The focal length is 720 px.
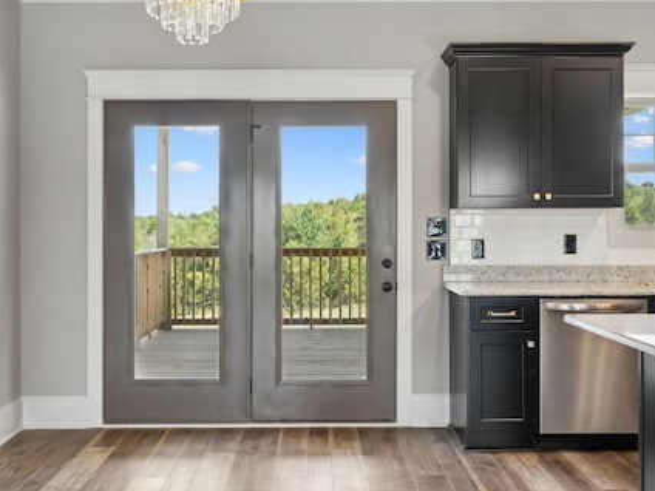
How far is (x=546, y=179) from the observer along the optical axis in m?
4.31

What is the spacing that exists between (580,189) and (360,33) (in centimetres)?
168

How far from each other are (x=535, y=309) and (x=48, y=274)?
3003 mm

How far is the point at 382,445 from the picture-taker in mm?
4245

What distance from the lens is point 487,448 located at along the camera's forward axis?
4.14 meters

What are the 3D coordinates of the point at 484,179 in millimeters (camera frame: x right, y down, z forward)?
(945, -397, 4322)

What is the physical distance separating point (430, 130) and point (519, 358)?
152 centimetres

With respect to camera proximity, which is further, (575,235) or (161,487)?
(575,235)

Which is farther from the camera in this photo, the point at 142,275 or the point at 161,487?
the point at 142,275

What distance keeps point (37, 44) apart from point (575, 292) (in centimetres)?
365

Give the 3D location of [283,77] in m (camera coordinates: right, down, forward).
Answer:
(-0.28, -1.07, 4.52)

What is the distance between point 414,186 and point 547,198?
0.82m

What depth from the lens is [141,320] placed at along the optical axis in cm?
462

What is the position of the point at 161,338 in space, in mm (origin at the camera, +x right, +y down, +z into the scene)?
(-1069, 600, 4634)

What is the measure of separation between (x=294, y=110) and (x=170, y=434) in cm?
217

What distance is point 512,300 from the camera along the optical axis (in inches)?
162

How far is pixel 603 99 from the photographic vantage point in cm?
429

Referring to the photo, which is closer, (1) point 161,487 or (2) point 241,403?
(1) point 161,487

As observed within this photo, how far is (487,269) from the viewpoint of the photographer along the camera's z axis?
4607 mm

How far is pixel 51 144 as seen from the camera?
4.55m

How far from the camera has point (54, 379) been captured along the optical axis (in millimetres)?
4601
